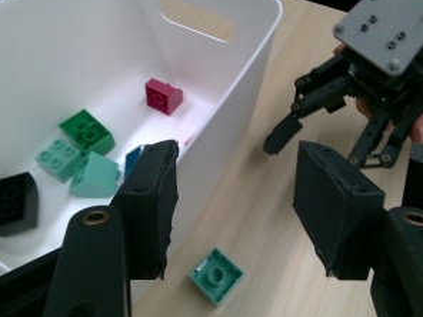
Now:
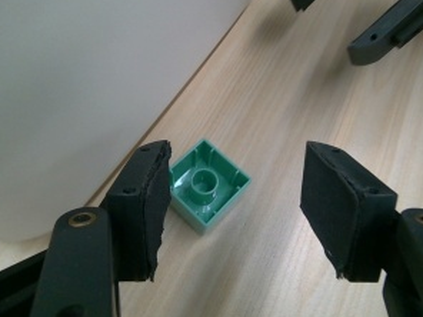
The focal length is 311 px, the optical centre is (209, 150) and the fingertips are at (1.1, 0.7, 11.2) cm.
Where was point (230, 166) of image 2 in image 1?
[231, 265]
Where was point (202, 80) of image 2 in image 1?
[213, 197]
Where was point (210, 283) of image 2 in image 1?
out of view
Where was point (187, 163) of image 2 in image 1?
[205, 263]
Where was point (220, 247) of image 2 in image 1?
[227, 315]
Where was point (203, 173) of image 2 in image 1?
[215, 270]
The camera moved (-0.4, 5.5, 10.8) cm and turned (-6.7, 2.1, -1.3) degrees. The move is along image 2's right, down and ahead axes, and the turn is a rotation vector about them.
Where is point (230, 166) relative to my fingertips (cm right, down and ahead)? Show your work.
Match in image 1: (231, 265)
Lens distortion: small
Corrected for the turn = (231, 265) rotated by (6.7, -2.1, 1.3) degrees = (217, 225)
Shift in y = 225 - 166 = 59 px
Pixels from centre = 225 - 150 = 75 px
Depth = (focal length * move down - pixels from centre * move ahead) / shift = (311 * 5.5 - 75 * 10.8) / 59 = (1710.5 - 810) / 59 = 900.5 / 59 = 15.3 cm
Right of the camera = (x - centre x) * depth / focal length = (230 - 209) * 15.3 / 311 = 1.0 cm
Down from the camera = (y - centre y) * depth / focal length = (166 - 150) * 15.3 / 311 = 0.8 cm
From the fingertips = (right, down, depth) - fingertips = (1.0, 0.8, 15.3) - (1.1, 0.7, 11.2) = (-0.1, 0.1, 4.1) cm
Between the fingers? no
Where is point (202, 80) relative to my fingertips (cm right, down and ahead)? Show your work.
Match in image 1: (213, 197)
Lens distortion: small
Corrected for the turn = (213, 197) rotated by (6.7, -2.1, 1.3) degrees = (201, 160)
Shift in y = 160 - 80 = 80 px
Pixels from centre = 160 - 150 = 10 px
Depth = (focal length * move down - pixels from centre * move ahead) / shift = (311 * 5.5 - 10 * 10.8) / 80 = (1710.5 - 108) / 80 = 1602.5 / 80 = 20.0 cm
Right of the camera = (x - centre x) * depth / focal length = (202 - 209) * 20.0 / 311 = -0.5 cm
Down from the camera = (y - centre y) * depth / focal length = (80 - 150) * 20.0 / 311 = -4.5 cm
From the fingertips = (right, down, depth) - fingertips = (-0.5, -4.5, 20.0) - (1.1, 0.7, 11.2) = (-1.6, -5.2, 8.8) cm
Between the fingers? no
